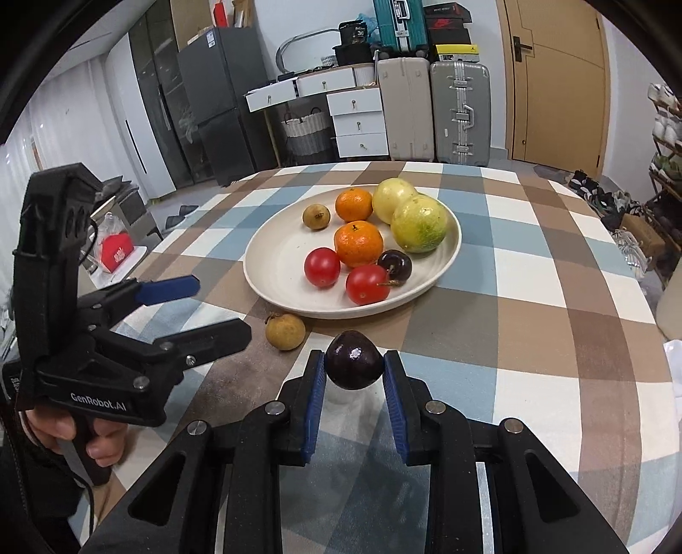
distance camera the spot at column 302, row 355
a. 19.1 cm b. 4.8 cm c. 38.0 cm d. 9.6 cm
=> a
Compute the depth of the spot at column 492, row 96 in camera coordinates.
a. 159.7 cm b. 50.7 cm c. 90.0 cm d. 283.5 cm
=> a
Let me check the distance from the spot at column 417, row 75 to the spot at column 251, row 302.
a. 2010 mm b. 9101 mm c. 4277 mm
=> a
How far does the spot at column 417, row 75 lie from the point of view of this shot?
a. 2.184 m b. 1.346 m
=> b
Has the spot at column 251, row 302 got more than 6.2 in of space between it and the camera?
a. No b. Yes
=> b
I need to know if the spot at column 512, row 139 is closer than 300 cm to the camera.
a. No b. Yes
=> b
